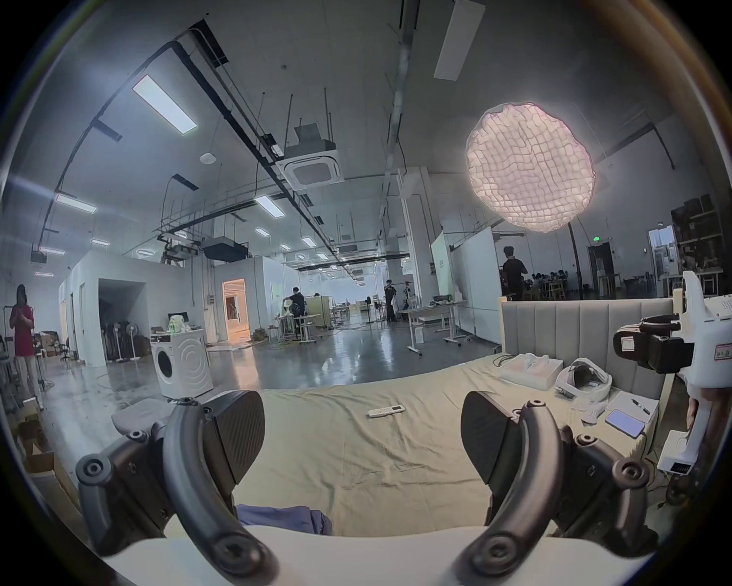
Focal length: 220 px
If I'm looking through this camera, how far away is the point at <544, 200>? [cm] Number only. 93.9
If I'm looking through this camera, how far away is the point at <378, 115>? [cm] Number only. 396.8
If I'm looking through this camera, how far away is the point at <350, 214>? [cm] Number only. 797.4
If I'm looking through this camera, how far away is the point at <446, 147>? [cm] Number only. 503.5
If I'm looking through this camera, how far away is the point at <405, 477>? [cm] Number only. 44.2
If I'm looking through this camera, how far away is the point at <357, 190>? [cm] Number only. 724.9
